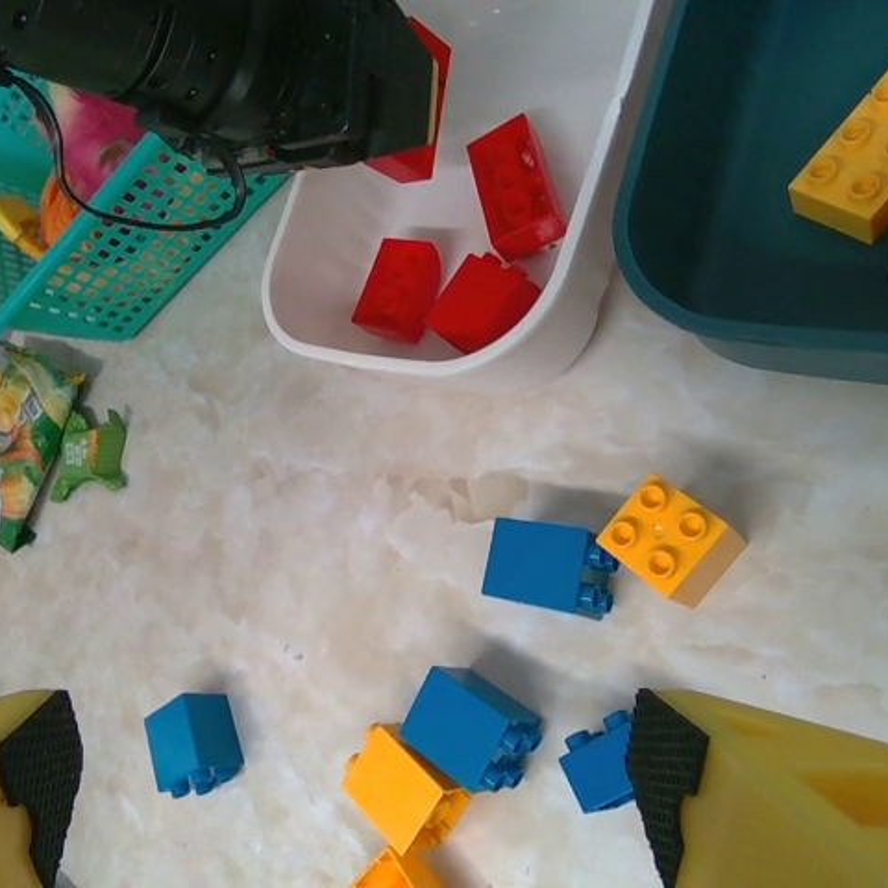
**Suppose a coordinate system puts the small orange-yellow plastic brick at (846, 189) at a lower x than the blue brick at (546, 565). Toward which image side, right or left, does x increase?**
Left.

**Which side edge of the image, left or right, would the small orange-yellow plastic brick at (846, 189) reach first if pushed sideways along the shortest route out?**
Right.

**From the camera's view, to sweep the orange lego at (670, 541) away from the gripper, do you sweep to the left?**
No.

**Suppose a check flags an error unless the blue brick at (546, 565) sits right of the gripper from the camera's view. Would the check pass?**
Yes.

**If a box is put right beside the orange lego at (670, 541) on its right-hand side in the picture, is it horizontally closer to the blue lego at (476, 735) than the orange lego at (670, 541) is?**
No.

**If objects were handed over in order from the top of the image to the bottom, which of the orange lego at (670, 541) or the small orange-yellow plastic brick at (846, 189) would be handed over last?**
The orange lego.

